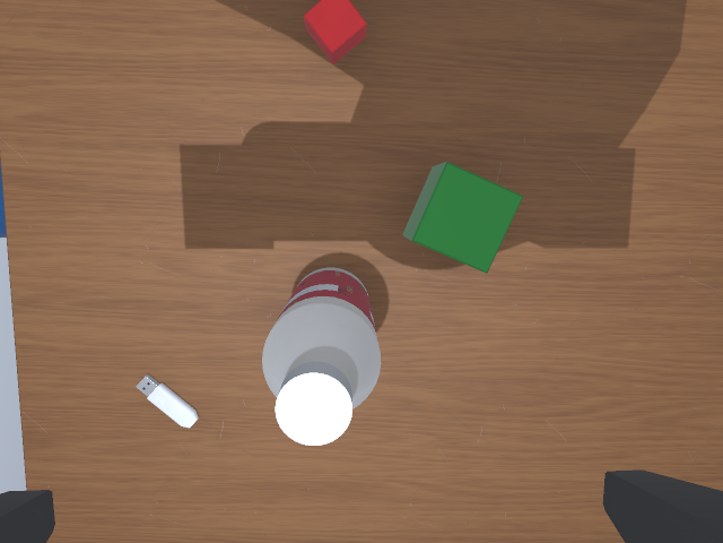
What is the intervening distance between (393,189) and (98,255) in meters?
0.23

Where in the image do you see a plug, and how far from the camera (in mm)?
(167, 402), 365 mm

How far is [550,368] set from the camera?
1.239ft

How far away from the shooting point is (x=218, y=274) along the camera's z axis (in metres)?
0.36

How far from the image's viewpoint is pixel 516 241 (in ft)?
1.19

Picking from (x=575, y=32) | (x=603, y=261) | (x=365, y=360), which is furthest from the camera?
(x=603, y=261)

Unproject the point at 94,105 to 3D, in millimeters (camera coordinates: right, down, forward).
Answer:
(-190, -118, 339)

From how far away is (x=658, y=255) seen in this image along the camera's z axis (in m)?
0.37

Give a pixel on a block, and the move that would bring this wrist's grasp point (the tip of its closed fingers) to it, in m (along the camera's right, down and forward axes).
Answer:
(462, 215), offset (0.069, -0.075, 0.220)

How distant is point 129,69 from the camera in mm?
336

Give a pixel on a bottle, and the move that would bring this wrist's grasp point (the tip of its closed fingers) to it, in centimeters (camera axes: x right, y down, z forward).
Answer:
[324, 345], offset (-1.2, -0.7, 12.7)

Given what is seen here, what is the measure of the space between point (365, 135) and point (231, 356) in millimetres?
197

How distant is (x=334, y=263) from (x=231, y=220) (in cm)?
8.3

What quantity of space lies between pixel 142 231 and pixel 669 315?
1.342ft

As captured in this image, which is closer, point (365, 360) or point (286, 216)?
point (365, 360)

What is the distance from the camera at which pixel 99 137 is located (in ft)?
1.12

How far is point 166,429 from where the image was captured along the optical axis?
37.7 centimetres

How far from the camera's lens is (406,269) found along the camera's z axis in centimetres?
36.3

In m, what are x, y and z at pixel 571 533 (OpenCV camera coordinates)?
(0.176, 0.219, 0.400)

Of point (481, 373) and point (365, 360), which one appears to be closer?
point (365, 360)
